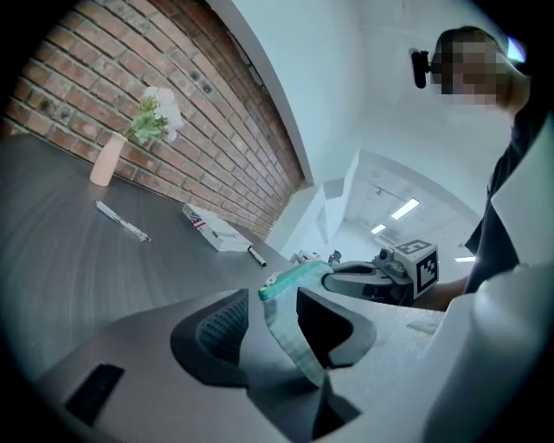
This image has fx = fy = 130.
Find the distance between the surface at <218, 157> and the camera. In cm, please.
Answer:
Around 54.4 centimeters.
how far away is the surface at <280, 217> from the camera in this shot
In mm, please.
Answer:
Around 1277 millimeters.
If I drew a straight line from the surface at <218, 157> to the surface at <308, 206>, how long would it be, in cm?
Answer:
Around 88.9 centimeters, point to point.
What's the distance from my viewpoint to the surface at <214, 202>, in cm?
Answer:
Roughly 64.5 centimeters.
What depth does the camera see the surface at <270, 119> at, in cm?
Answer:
Estimated at 63.9 centimeters.
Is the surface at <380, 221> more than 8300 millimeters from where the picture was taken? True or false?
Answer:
false
